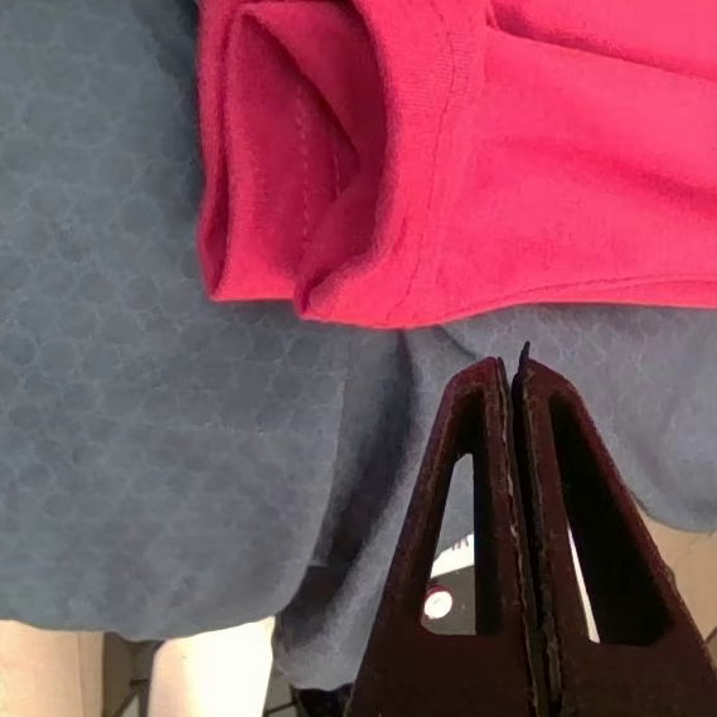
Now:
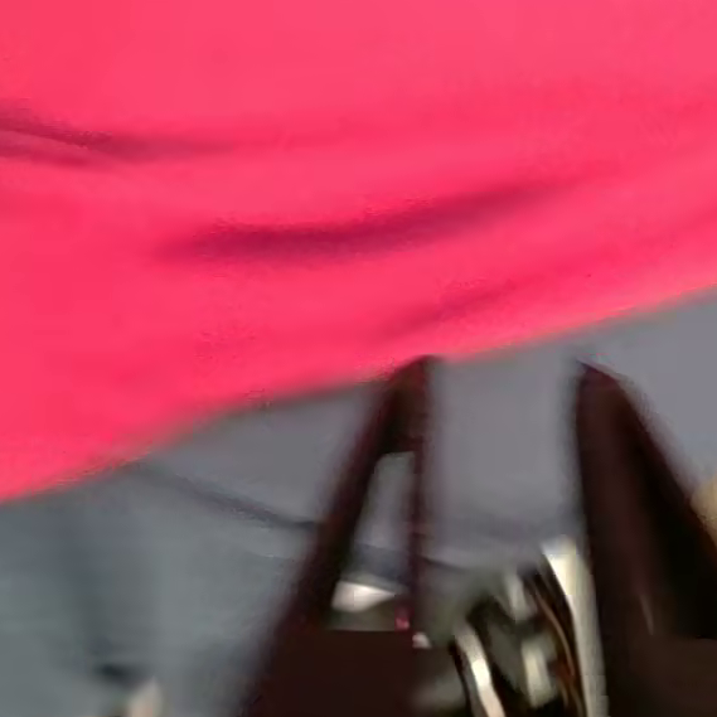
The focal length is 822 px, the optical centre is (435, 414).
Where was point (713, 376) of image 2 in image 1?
out of view
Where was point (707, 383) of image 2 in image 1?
out of view
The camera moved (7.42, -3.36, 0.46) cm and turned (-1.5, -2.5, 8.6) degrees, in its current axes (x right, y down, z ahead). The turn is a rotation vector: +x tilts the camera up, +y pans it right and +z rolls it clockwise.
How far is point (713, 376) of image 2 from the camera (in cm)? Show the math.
Match in image 1: out of view, so can't triangulate
Estimated depth ~ 28.9 cm
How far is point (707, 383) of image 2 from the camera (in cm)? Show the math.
Match in image 1: out of view, so can't triangulate
Estimated depth ~ 29.0 cm
